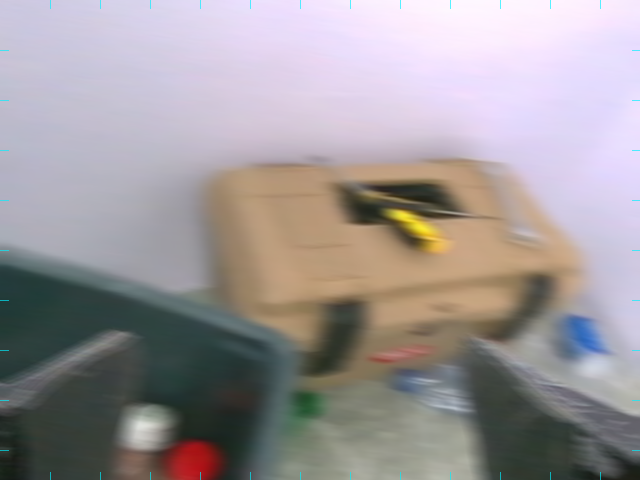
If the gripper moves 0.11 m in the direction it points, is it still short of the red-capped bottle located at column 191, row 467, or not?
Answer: No
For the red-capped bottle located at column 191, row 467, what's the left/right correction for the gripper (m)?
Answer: 0.084 left
